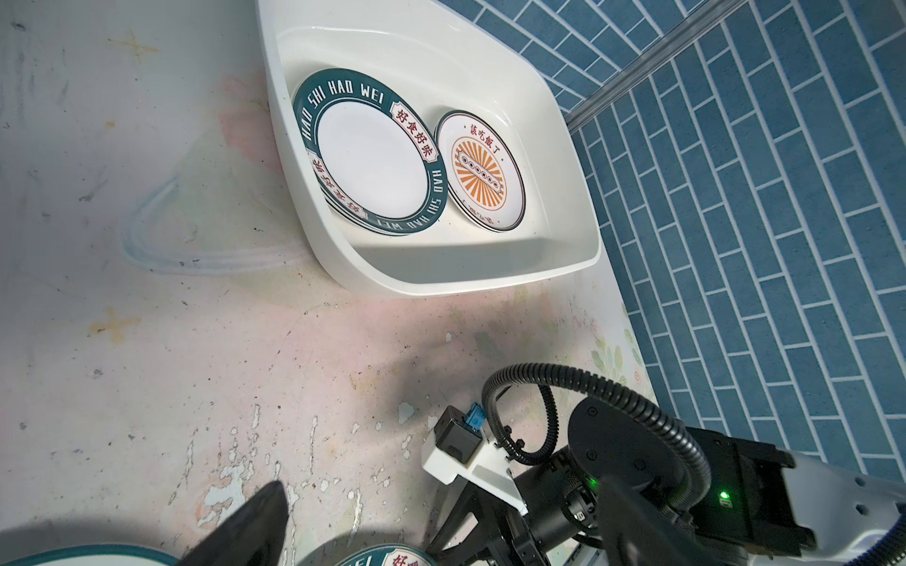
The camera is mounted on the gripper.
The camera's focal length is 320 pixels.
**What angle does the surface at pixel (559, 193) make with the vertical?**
9°.

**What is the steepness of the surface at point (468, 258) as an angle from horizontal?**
2°.

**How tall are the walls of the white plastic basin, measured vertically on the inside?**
3.4 in.

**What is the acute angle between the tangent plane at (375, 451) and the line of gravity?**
90°.

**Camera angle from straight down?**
44°.

